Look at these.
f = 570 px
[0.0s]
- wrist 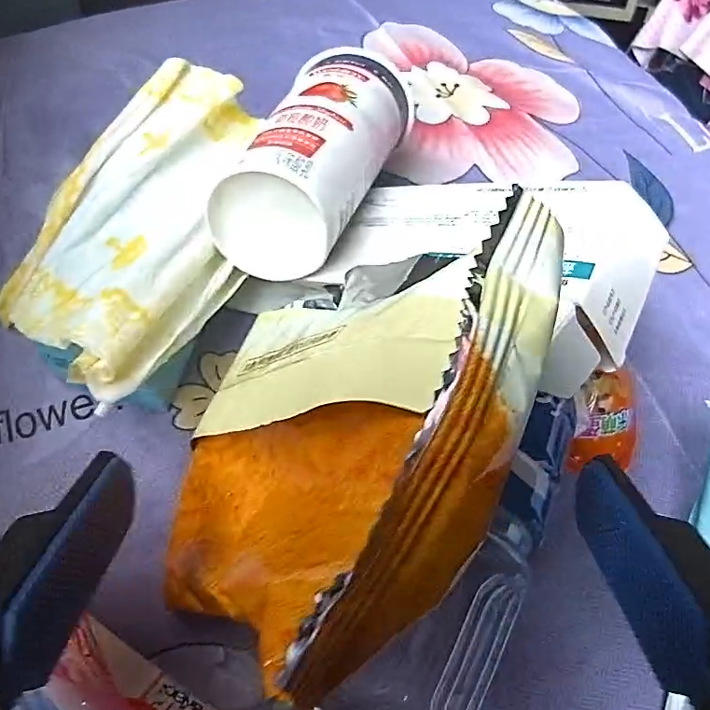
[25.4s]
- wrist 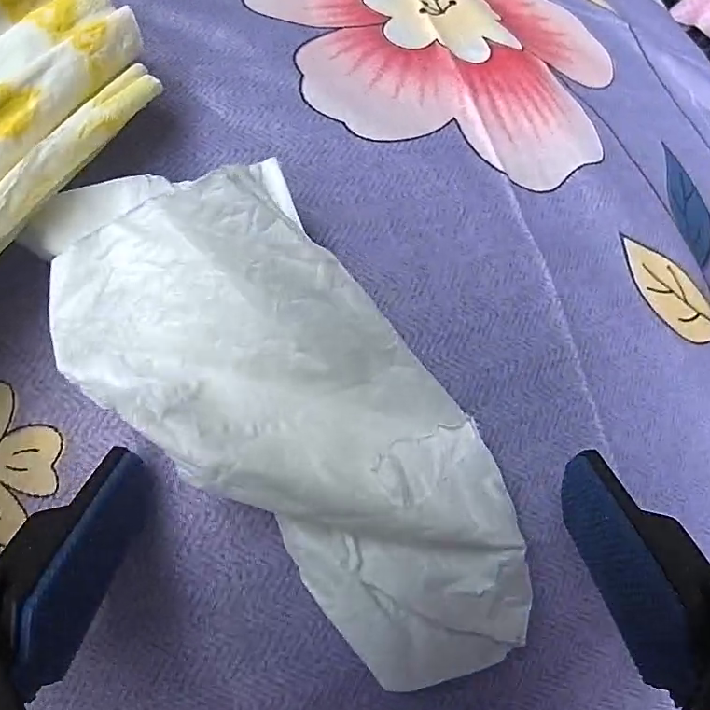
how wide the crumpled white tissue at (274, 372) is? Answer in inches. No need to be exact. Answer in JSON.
{"estimate_in": 2}

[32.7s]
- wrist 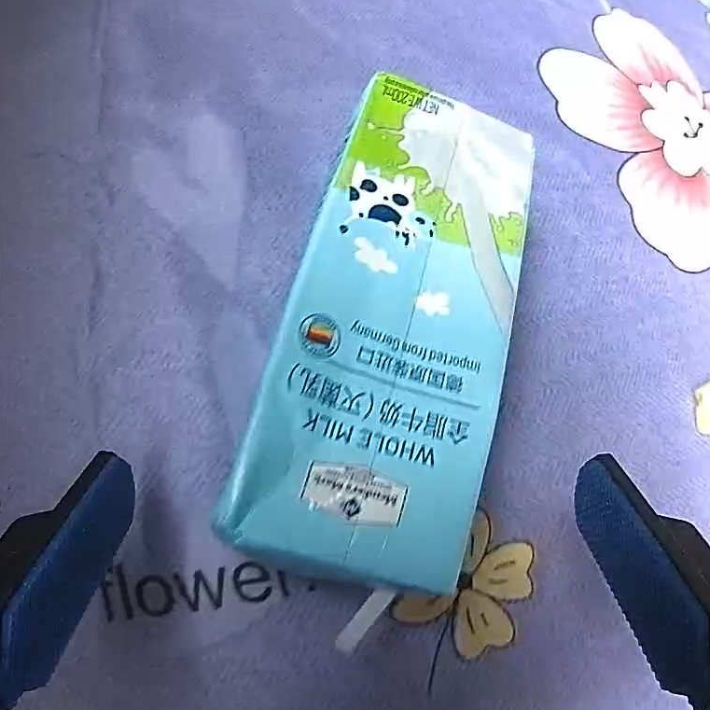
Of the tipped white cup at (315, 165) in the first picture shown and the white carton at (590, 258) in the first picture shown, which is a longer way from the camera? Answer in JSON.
{"estimate": "tipped white cup"}

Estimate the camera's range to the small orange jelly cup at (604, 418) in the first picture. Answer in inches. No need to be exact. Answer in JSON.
{"estimate_in": 7}

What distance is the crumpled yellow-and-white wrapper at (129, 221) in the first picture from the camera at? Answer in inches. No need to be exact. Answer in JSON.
{"estimate_in": 7}

